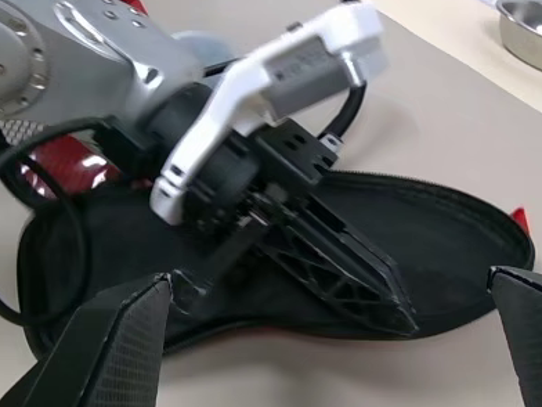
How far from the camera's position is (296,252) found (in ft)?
0.732

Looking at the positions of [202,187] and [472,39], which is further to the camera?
[472,39]

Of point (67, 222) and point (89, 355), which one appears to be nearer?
point (89, 355)

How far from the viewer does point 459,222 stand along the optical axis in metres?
0.345

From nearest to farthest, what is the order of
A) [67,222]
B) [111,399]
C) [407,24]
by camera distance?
1. [111,399]
2. [67,222]
3. [407,24]

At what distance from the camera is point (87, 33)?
8.40 inches

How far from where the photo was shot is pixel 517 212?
36.5 cm

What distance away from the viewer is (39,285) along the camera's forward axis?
0.862 ft

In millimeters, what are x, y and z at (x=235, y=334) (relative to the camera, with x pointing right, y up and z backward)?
(-17, -63, -260)

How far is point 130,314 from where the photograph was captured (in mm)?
80

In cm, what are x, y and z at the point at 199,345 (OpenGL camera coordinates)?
(-3.3, -6.7, -25.3)

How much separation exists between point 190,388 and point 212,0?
1.505ft

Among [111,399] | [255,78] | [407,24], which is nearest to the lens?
[111,399]

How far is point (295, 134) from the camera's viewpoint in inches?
8.81

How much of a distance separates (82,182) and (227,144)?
12.2 centimetres

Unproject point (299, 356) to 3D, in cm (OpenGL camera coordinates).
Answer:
(1.4, -7.3, -25.7)

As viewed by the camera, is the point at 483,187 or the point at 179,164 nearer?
the point at 179,164

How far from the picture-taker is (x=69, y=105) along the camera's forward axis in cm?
22.2

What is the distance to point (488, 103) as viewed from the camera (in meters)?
0.505

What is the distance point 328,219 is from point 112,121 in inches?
3.80

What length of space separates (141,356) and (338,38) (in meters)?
0.139

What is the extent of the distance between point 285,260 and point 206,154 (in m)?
0.058

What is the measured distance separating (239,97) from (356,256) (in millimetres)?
77
